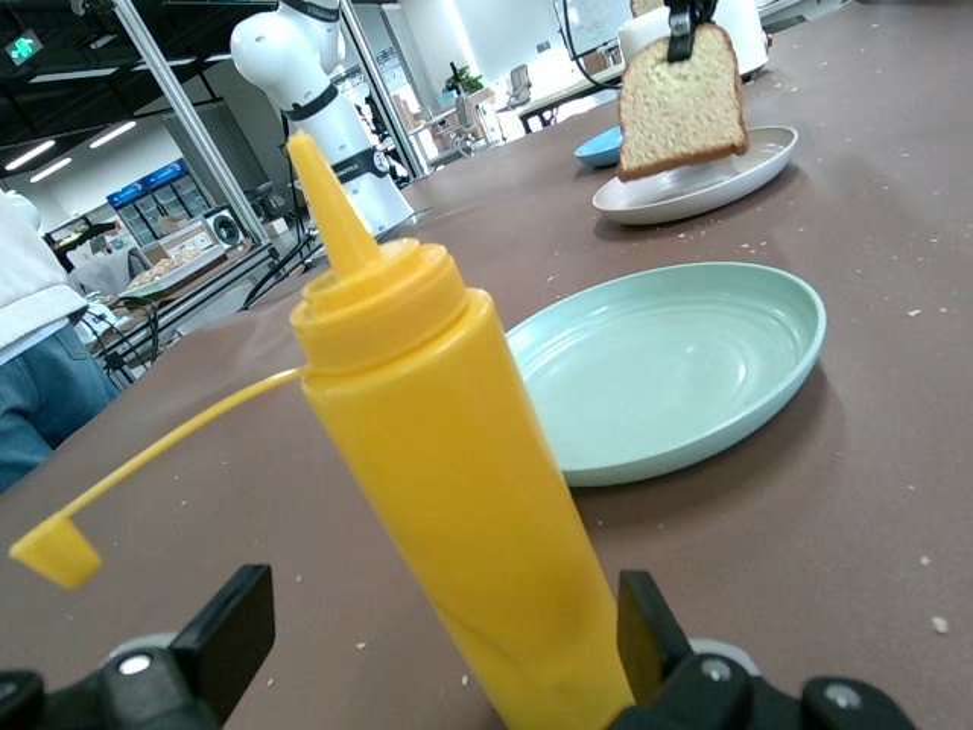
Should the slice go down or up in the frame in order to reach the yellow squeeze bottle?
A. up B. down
B.
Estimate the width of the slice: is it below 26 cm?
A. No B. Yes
B.
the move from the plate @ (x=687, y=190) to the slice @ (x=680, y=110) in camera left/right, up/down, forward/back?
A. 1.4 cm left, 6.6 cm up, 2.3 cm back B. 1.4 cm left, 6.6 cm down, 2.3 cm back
A.
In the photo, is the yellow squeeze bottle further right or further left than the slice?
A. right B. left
B.
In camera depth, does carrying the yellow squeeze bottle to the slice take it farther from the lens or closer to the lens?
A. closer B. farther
B.
